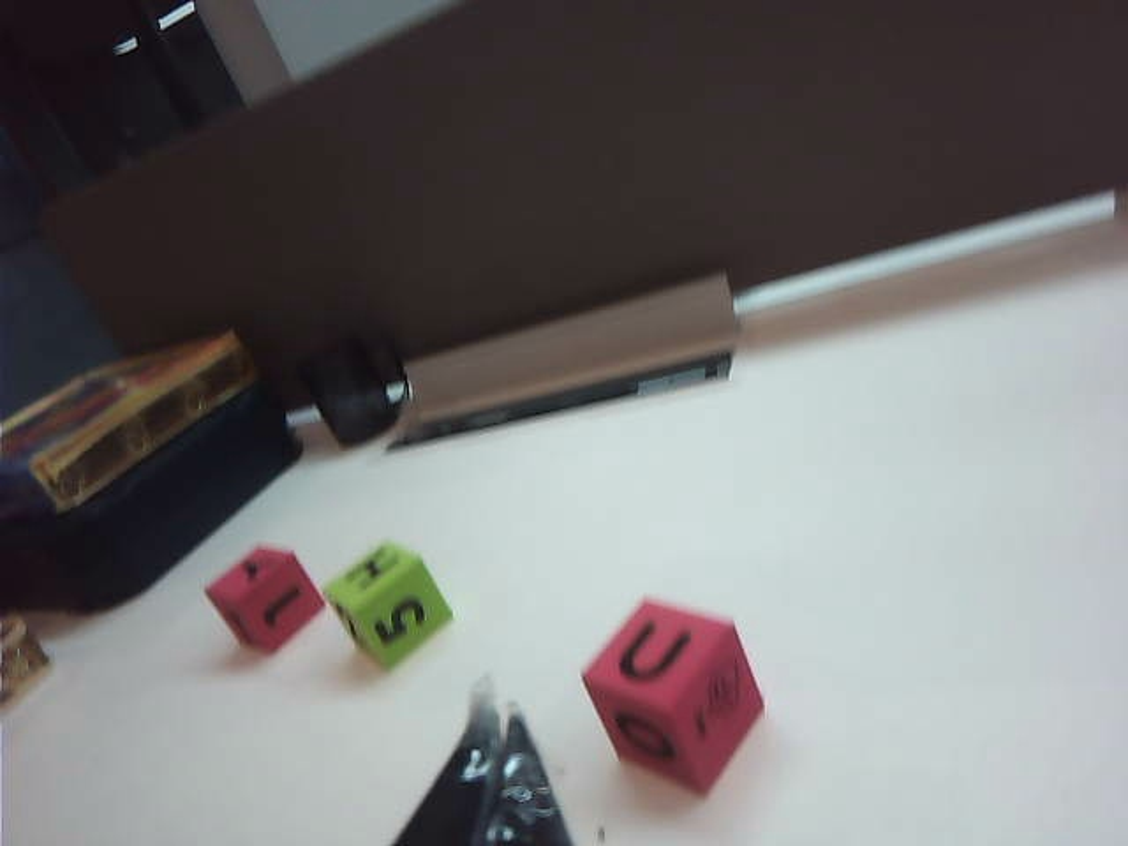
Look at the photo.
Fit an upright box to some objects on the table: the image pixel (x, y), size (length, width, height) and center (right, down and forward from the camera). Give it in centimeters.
red cube: [675, 693], [5.4, 4.7, 5.1], [5.0, 12.2, 35.3] cm

